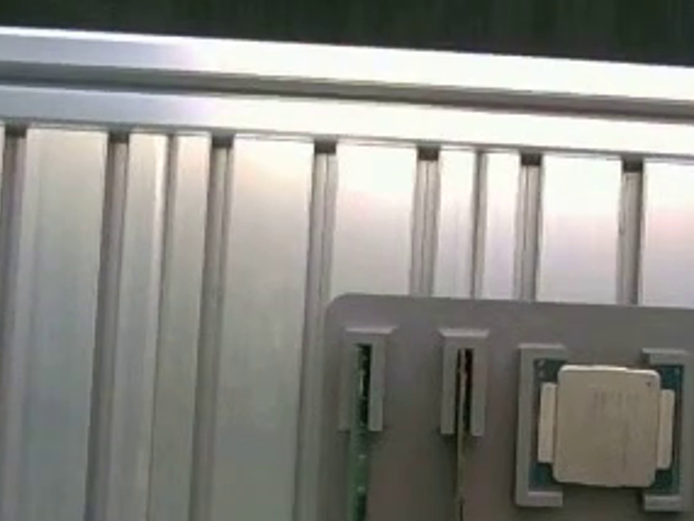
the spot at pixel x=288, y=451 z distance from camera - 36.6 cm
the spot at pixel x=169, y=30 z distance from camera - 126.2 cm
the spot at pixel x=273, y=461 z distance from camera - 36.6 cm
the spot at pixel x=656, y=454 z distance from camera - 33.6 cm
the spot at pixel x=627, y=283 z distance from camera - 36.5 cm
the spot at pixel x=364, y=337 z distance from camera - 33.8 cm
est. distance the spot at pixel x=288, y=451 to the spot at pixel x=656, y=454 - 13.7 cm
